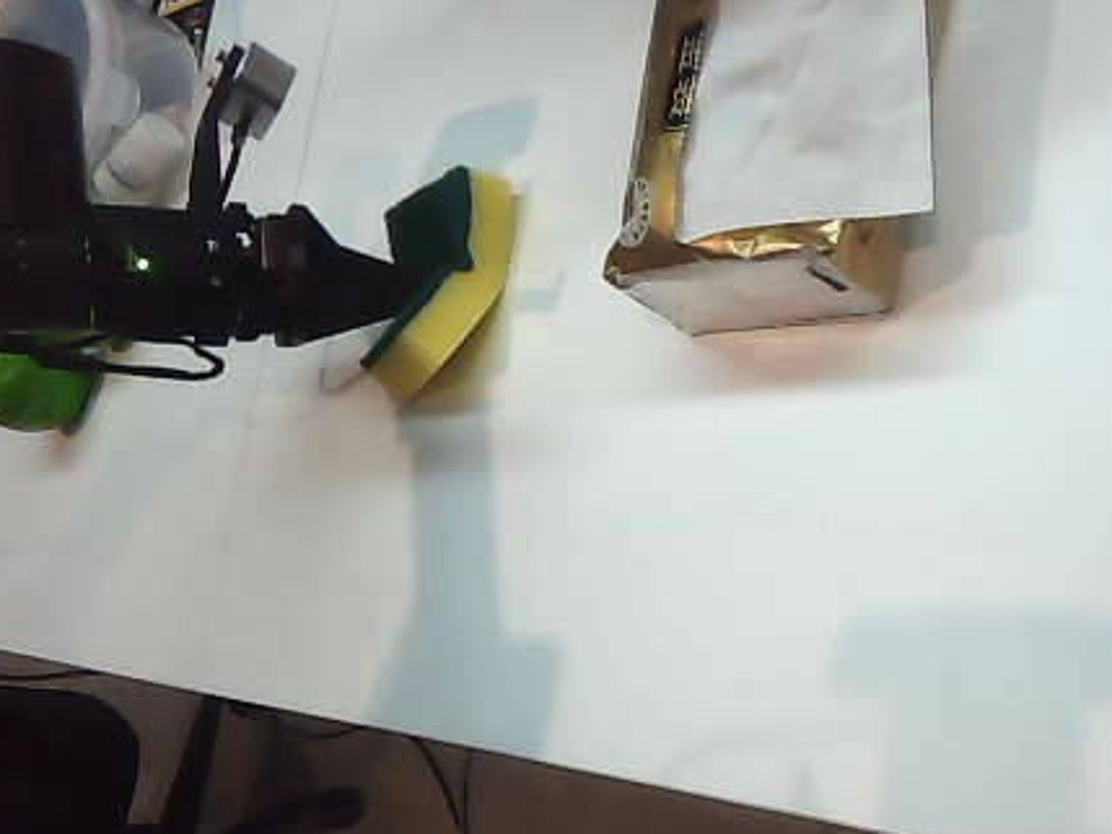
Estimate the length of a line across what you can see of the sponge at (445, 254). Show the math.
Actual size ≈ 10.6 cm
Edges: (425, 381), (460, 166)
Size in pixels = √((460 - 425)² + (381 - 166)²) = 218 px
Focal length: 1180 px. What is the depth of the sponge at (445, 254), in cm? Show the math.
Distance from the camera = focal length · actual size / size in pixels = 1180 · 10.6 / 218 = 57.4 cm
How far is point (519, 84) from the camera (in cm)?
59.2
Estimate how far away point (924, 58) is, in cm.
37.1
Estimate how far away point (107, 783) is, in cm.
186.0
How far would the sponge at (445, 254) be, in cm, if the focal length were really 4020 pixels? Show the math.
Distance from the camera = focal length · actual size / size in pixels = 4020 · 10.6 / 218 = 195.5 cm
